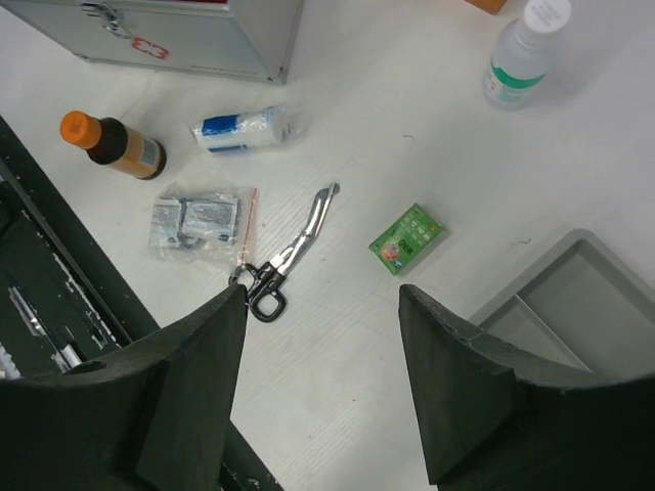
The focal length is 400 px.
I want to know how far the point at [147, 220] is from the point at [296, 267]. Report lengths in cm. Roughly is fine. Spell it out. seventeen centimetres
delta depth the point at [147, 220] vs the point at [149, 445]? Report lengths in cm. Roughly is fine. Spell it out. thirty-five centimetres
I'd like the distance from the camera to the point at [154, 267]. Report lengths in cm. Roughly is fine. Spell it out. forty-one centimetres
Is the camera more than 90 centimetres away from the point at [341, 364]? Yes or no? no
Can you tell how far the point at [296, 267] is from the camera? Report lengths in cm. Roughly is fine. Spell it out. thirty-eight centimetres
